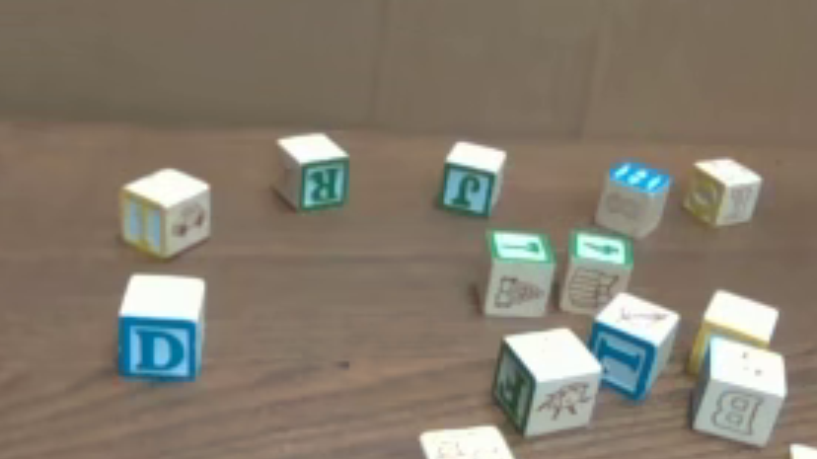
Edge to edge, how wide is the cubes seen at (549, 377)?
4.3 cm
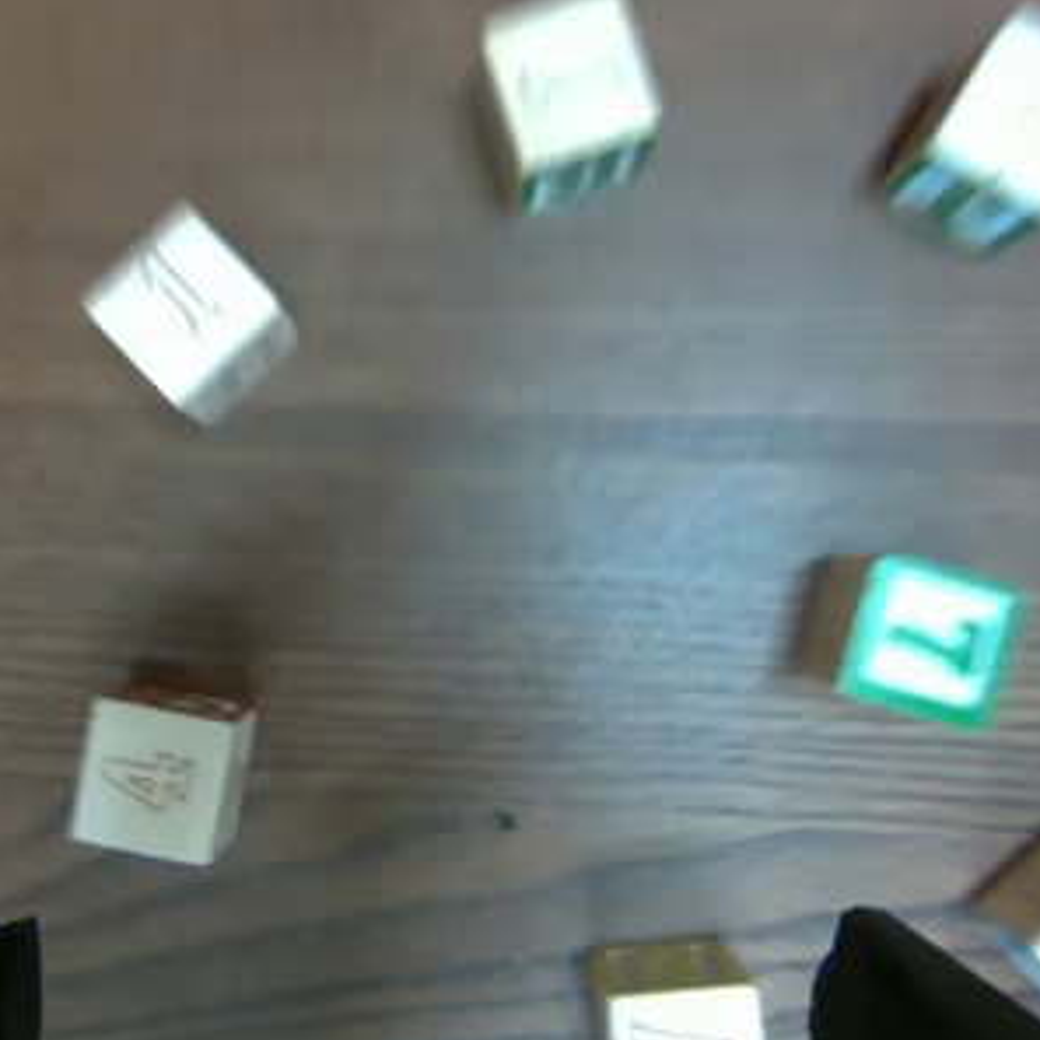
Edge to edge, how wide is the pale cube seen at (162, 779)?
3.3 cm
